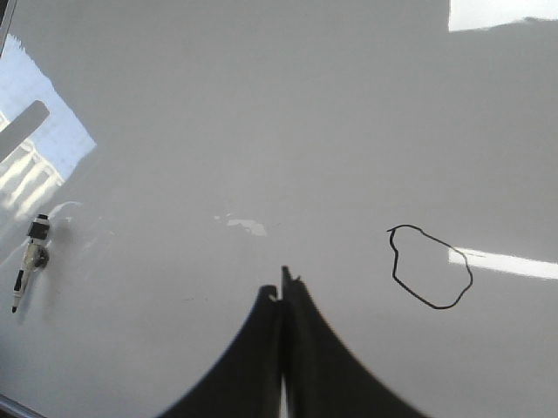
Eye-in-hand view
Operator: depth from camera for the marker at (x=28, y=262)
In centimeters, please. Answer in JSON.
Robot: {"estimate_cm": 60.6}
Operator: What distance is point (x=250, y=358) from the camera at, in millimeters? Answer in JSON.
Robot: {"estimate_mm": 78}
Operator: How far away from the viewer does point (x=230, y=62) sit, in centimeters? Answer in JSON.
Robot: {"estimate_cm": 55.2}
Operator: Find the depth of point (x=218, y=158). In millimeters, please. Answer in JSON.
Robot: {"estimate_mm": 533}
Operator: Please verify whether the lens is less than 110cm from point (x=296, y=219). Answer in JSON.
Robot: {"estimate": true}
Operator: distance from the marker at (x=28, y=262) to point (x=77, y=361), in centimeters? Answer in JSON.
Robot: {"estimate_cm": 15.6}
